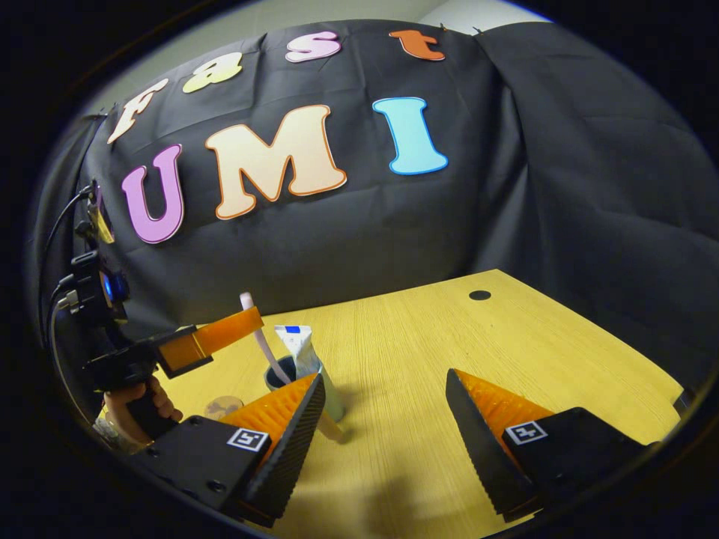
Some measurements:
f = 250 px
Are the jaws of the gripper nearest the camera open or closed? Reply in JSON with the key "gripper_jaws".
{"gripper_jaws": "open"}
Depth reading at the surface at (566, 261)? (Unit: cm) Digits only.
53.9
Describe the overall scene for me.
A wooden table stands in front of a black cloth backdrop decorated with big colourful letters. A gripper with black and orange jaws reaches in from the bottom, and a hand on the left holds another device near a cup with a tube and a thin stick in it. The view is round and curved, as if through a fisheye lens.
What is the depth value of the small round coaster at (223, 406)? (Unit: cm) Digits only.
30.2
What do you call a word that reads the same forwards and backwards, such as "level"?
A palindrome
I'd like to know the distance between the surface at (487, 287) and the worktop at (502, 337). (Unit: cm) Digits only.
24.1
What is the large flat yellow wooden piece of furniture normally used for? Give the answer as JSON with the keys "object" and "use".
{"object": "table", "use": "holding things on its flat top while people work or eat"}
What's the additional depth of the surface at (238, 189) compared with the worktop at (502, 337)? (Unit: cm) Digits only.
18.2
